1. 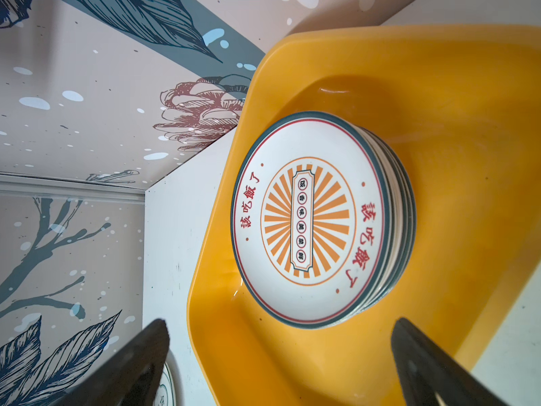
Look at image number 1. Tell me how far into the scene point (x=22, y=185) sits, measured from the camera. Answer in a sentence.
It's about 57.2cm away.

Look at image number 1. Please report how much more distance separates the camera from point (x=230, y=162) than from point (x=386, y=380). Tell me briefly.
Looks like 7.0cm.

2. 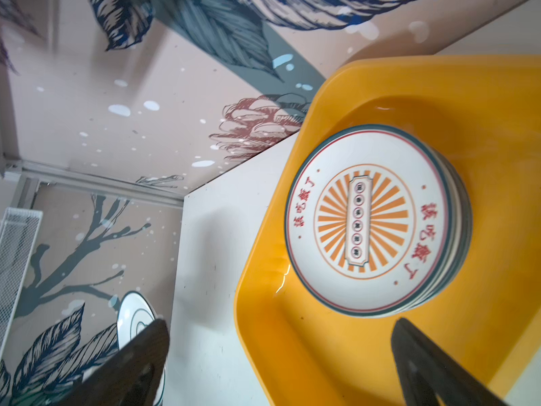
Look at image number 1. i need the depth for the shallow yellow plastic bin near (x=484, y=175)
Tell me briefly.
15.7cm from the camera.

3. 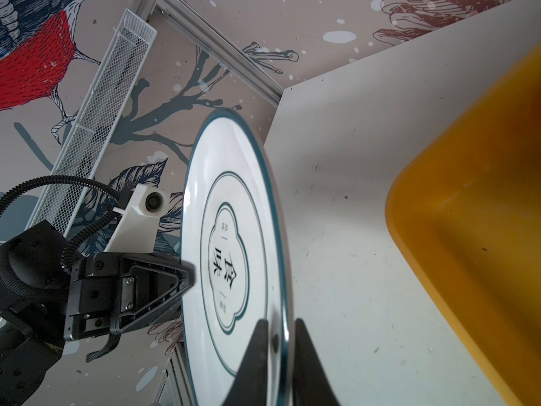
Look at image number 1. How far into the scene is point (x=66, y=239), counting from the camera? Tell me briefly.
Maybe 62.6cm.

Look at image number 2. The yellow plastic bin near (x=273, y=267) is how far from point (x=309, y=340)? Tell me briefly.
Around 10.3cm, point to point.

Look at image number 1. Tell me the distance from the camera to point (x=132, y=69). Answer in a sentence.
The camera is 29.7cm from point (x=132, y=69).

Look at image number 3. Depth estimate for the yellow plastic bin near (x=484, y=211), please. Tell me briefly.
Roughly 21.6cm.

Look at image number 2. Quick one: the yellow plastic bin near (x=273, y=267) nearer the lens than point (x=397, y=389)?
Nope

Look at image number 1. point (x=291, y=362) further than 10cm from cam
Yep

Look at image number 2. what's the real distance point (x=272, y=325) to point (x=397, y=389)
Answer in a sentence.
I'd say 16.5cm.

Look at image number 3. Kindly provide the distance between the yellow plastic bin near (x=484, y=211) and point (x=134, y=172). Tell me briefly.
Roughly 62.6cm in a straight line.

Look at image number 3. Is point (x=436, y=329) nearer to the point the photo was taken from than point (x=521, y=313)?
Nope

